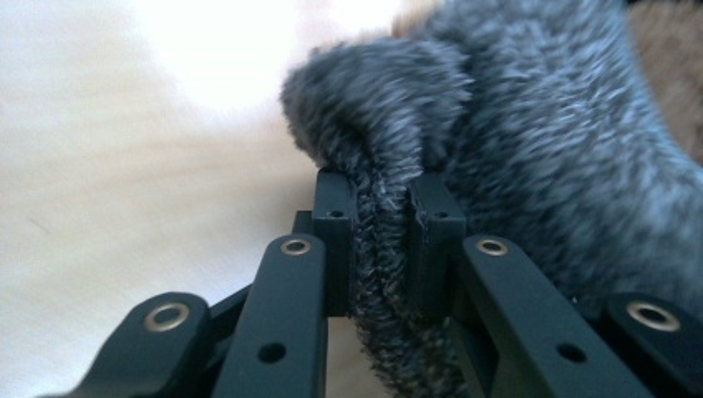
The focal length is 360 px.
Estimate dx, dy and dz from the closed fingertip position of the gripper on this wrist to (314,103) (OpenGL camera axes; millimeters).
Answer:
(-17, 26, -6)

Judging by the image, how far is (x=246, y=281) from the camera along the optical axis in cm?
17.3

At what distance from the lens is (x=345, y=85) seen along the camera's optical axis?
0.107 meters

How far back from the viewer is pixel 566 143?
0.096m

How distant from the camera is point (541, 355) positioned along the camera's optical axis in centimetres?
5.0

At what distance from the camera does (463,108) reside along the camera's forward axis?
106 millimetres

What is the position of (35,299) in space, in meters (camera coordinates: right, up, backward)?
(-0.133, -0.042, -0.151)

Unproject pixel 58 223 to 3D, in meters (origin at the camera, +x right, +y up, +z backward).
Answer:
(-0.140, -0.011, -0.170)

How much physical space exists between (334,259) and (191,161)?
0.151 m

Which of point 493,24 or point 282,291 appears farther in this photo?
point 493,24

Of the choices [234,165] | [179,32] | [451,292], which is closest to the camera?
[451,292]

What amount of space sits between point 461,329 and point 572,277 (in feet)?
0.127

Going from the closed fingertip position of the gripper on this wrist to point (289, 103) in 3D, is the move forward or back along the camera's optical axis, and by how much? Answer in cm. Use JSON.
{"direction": "forward", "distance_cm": 2.0}

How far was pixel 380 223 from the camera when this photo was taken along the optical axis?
101 millimetres

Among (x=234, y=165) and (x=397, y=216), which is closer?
(x=397, y=216)

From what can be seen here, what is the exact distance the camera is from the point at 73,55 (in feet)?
0.767

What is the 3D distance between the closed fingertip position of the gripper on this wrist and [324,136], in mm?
21

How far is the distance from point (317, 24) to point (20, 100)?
0.215 meters

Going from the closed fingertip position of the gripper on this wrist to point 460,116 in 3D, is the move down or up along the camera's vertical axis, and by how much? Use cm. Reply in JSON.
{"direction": "up", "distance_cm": 2.0}

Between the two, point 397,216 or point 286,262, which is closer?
point 286,262

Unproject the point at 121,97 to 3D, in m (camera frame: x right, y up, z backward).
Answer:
(-0.143, 0.064, -0.222)

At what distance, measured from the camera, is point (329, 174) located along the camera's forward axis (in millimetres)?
106

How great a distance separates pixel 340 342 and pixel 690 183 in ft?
0.450

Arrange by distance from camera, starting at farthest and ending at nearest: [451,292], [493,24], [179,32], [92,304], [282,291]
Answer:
[179,32] > [92,304] > [493,24] > [451,292] > [282,291]

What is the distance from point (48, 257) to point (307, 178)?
5.07 inches

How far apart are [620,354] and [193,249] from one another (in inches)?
6.68

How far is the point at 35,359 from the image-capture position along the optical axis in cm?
13.9
